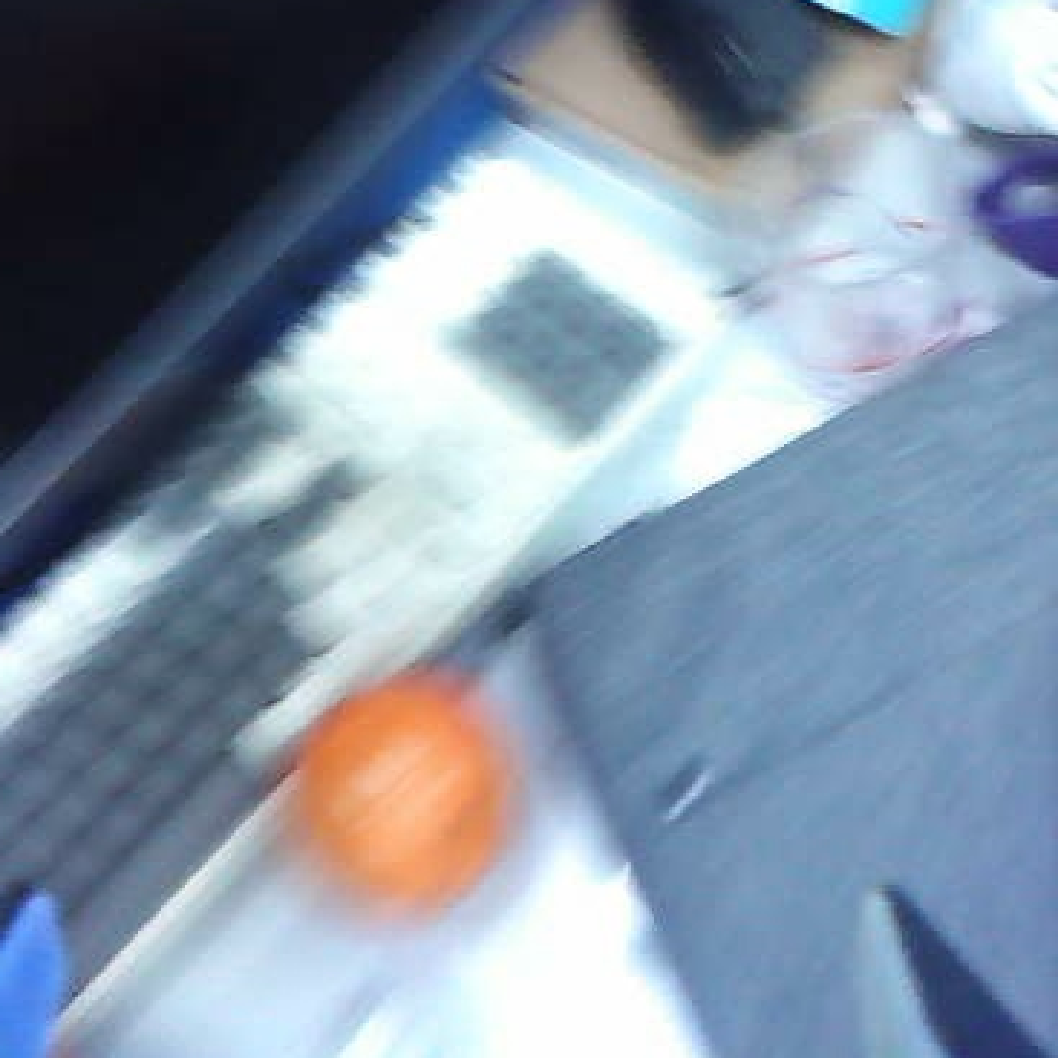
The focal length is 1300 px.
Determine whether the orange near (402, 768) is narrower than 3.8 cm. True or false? false
